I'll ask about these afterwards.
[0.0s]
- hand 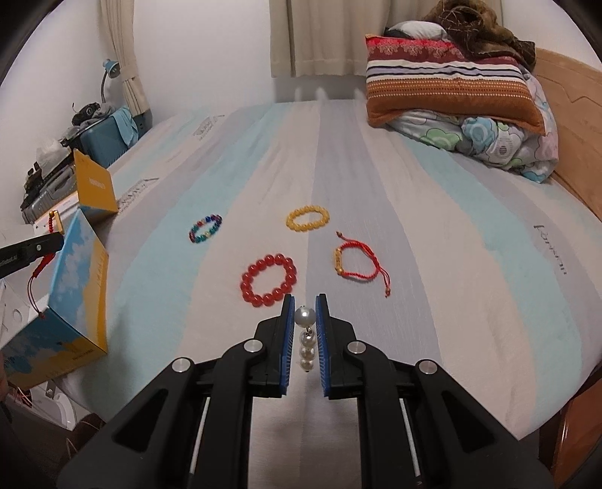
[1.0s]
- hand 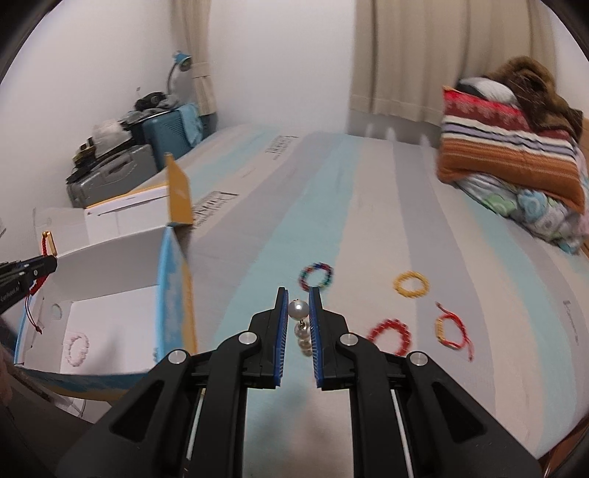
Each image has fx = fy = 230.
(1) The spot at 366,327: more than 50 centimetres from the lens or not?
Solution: No
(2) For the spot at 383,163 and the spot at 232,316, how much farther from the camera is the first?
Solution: Relative to the spot at 232,316, the spot at 383,163 is further back by 52.4 centimetres.
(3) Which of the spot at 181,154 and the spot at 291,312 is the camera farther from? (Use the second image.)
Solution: For the spot at 181,154 versus the spot at 291,312, the deeper object is the spot at 181,154.
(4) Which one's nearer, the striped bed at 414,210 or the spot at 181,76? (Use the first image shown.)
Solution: In the comparison between the striped bed at 414,210 and the spot at 181,76, the closer to the camera is the striped bed at 414,210.
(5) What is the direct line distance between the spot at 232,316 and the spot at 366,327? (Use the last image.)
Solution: The spot at 232,316 and the spot at 366,327 are 20.5 centimetres apart.
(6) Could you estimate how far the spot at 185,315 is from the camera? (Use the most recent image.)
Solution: Measured from the camera, the spot at 185,315 is 28.0 centimetres away.
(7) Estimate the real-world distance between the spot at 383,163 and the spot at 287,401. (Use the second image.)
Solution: The spot at 383,163 and the spot at 287,401 sit about 87.9 centimetres from each other.
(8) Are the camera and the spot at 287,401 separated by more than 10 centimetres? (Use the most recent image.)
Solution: Yes
